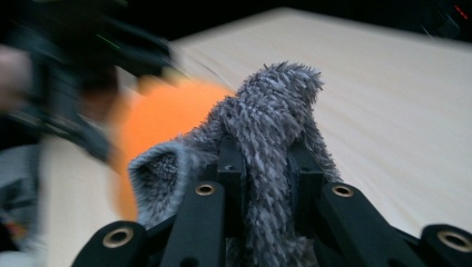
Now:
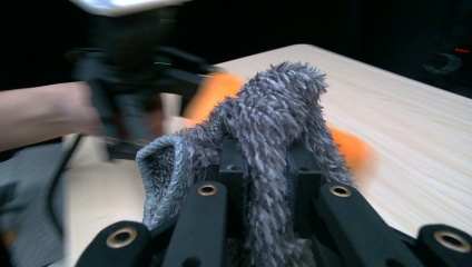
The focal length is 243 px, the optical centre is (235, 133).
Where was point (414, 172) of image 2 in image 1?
[389, 115]
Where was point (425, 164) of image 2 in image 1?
[401, 107]
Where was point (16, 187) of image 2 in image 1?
[23, 183]
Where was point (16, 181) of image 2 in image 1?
[23, 178]
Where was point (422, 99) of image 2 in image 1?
[405, 50]
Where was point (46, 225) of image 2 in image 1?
hidden
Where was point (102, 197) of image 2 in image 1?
[79, 161]
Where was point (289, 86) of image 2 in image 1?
moved
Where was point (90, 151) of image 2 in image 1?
hidden
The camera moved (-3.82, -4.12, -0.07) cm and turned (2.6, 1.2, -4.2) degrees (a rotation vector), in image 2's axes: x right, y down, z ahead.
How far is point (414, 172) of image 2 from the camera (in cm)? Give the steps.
In image 1: (389, 115)
Lens distortion: small
With the camera's turn undone = (389, 115) rotated by (-2.6, -1.2, 4.2) degrees = (382, 137)
Parallax in y = 137 − 172 = -35 px
Pixels from centre = 137 − 133 = 4 px
Depth = (focal length × move down − pixels from centre × move ahead) / parallax = (243 × (-4.12) − 4 × (-0.07)) / (-35) = (-1001.16 − (-0.28)) / (-35) = -1000.88 / (-35) = 28.6 cm
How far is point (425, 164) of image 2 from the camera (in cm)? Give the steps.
In image 1: (401, 107)
Lens distortion: small
With the camera's turn undone = (401, 107) rotated by (-2.6, -1.2, 4.2) degrees = (394, 130)
Parallax in y = 130 − 164 = -34 px
Pixels from centre = 130 − 133 = -3 px
Depth = (focal length × move down − pixels from centre × move ahead) / parallax = (243 × (-4.12) − (-3) × (-0.07)) / (-34) = (-1001.16 − 0.21) / (-34) = -1001.37 / (-34) = 29.5 cm
